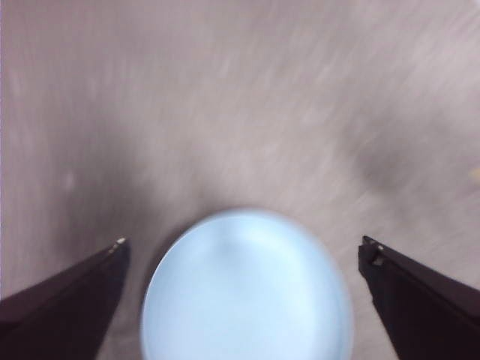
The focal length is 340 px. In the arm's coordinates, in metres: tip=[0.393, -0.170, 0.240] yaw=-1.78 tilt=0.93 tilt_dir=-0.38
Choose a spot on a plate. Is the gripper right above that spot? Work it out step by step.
Plate: pixel (247, 289)
Going straight down, the gripper lands at: (194, 333)
Error right in the picture ≈ 0.051 m
Error up in the picture ≈ 0.043 m
Picture right, in the arm's axes = (cos(yaw), sin(yaw)) = (cos(-1.78), sin(-1.78)) = (-0.208, -0.978)
Picture up, in the arm's axes = (-sin(yaw), cos(yaw)) = (0.978, -0.208)
Move = error right · picture right + error up · picture up = 0.051 · (-0.208, -0.978) + 0.043 · (0.978, -0.208) = (0.031, -0.059) m
Goal = tip + move = (0.393, -0.170) + (0.031, -0.059) = (0.424, -0.229) m
Distance to move = √(0.031² + (-0.059)²) = 0.067 m
Lined up (within 0.02 m)? 0.067 ≥ 0.02, so no
